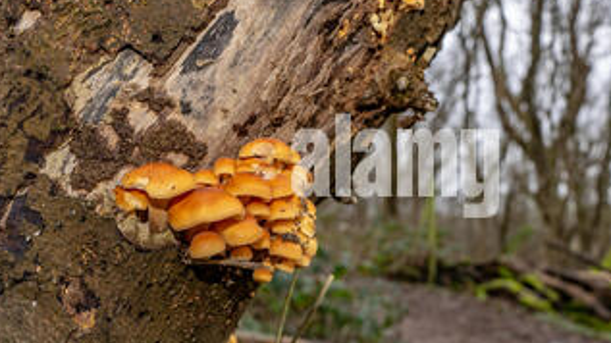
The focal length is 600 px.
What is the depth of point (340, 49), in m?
0.363
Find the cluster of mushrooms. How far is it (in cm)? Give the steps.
Pixel: (232, 209)
Endpoints: (116, 191), (315, 220)
Size in the image = √((315 − 116)² + (220 − 191)²) = 201 px
Real size ≈ 10.9 cm
Depth = focal length × real size ÷ size in the image = 600 × 10.9 ÷ 201 = 32.5 cm
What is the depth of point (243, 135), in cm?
33.8
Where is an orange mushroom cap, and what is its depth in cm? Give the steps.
Pixel: (205, 209)
Endpoints: (170, 216), (241, 203)
Size in the image = √((241 − 170)² + (216 − 203)²) = 72 px
Real size ≈ 3.7 cm
Depth = focal length × real size ÷ size in the image = 600 × 3.7 ÷ 72 = 30.8 cm
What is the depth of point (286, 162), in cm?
33.5
